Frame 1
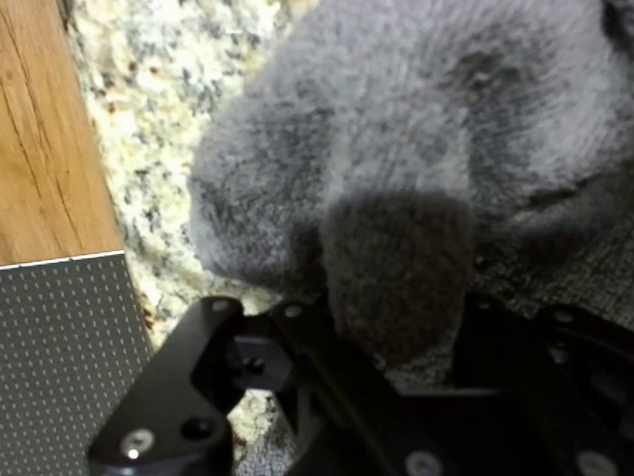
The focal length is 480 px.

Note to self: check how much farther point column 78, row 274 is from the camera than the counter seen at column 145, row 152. 93 cm
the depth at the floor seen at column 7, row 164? 100 cm
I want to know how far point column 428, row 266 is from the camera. 12 cm
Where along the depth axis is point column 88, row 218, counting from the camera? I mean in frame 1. 105 cm
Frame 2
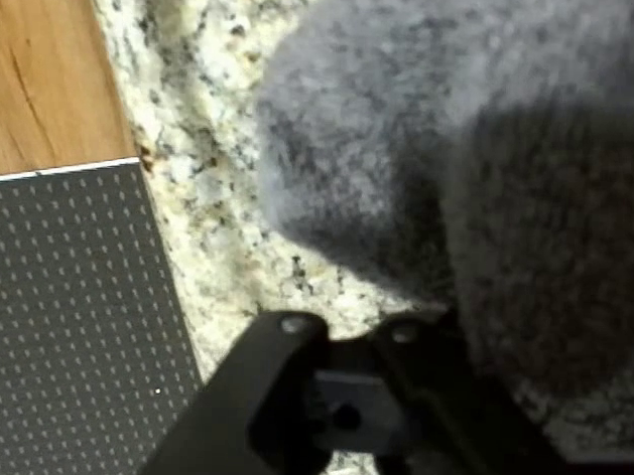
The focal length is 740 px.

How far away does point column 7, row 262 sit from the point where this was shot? 125 cm
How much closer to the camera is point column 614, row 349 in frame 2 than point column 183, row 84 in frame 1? 3 cm
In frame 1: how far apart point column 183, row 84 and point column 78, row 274 107 cm
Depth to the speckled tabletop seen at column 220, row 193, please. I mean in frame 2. 24 cm
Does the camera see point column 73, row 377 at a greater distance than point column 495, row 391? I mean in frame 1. Yes
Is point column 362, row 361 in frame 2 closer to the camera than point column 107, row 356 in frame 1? Yes
